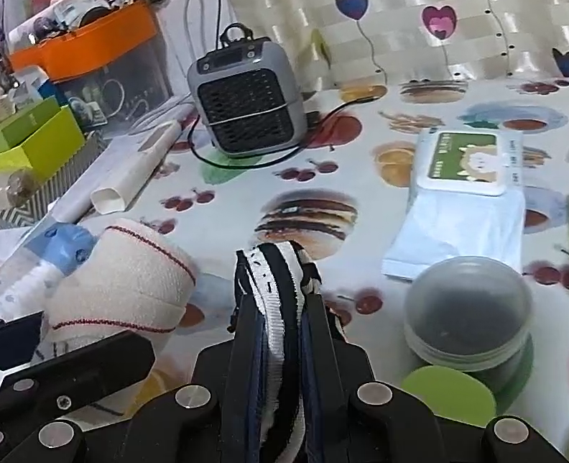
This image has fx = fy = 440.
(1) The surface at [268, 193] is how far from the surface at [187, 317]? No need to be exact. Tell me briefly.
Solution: I'd say 168 mm.
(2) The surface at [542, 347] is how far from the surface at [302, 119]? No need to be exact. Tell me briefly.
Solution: I'd say 364 mm.
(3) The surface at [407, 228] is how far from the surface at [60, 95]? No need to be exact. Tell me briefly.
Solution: I'd say 701 mm.
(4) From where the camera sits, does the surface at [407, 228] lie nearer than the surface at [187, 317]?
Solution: Yes.
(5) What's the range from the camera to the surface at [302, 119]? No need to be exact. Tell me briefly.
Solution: Close to 503 mm.
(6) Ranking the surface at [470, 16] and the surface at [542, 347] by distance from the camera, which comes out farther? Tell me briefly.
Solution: The surface at [470, 16] lies farther out.
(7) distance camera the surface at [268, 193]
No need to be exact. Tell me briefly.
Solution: Looks like 459 mm.
